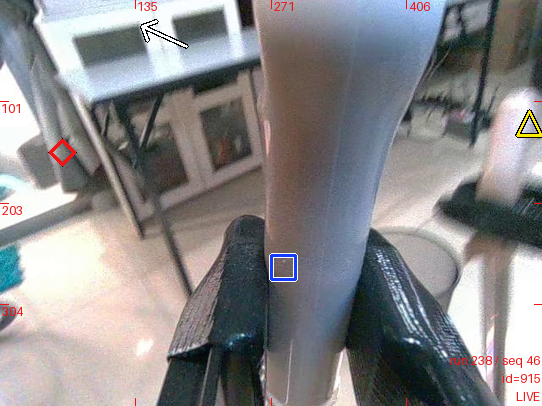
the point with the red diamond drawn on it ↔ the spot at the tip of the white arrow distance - 539 millimetres.
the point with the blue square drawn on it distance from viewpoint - 66 millimetres.
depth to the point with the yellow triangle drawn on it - 189 millimetres.
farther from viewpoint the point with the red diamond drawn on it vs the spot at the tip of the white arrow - The point with the red diamond drawn on it.
